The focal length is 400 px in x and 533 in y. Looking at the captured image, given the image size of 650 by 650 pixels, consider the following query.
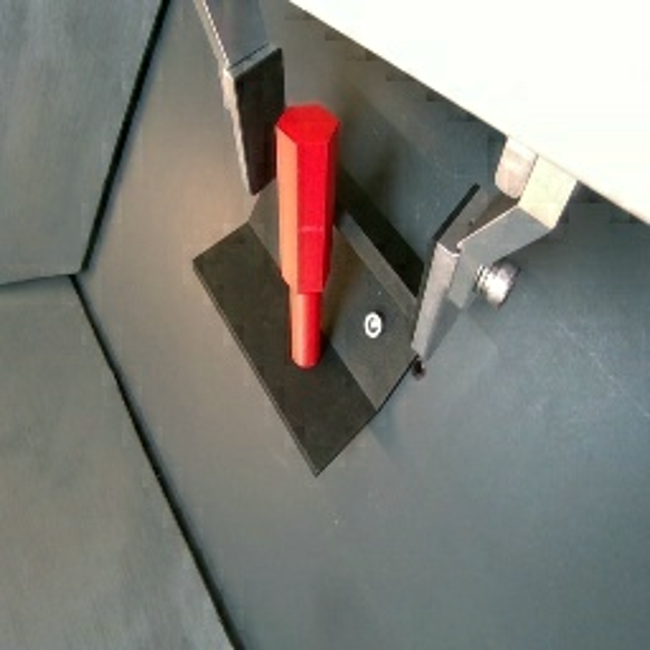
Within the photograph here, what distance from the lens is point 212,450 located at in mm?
287

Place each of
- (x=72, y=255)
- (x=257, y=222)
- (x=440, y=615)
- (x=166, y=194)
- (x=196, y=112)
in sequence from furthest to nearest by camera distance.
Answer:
(x=72, y=255)
(x=166, y=194)
(x=196, y=112)
(x=257, y=222)
(x=440, y=615)

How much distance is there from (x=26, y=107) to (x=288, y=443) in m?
0.287

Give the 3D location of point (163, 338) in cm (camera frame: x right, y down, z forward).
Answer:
(-12.2, 0.9, 31.3)

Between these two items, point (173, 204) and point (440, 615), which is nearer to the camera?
point (440, 615)

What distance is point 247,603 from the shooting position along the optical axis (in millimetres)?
275

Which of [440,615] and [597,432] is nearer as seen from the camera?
[597,432]

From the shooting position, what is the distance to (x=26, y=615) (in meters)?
0.278

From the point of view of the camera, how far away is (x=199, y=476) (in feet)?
0.973

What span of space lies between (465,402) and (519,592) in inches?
2.66

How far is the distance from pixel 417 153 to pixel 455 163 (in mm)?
20

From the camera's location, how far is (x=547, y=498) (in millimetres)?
170

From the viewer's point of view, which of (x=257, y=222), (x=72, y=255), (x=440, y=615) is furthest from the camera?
(x=72, y=255)

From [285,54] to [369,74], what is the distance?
61 millimetres

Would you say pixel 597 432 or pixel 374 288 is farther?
pixel 374 288

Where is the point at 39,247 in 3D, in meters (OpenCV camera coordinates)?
(-0.252, -0.052, 0.355)

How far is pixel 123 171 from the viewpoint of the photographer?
334mm

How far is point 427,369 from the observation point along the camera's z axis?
0.645ft

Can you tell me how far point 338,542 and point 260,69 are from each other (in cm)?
19.0

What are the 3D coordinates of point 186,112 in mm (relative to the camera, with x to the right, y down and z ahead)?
(-95, -115, 286)

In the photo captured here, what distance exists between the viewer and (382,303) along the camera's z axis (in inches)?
7.90

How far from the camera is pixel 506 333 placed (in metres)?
0.176

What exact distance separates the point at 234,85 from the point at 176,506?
0.261 meters
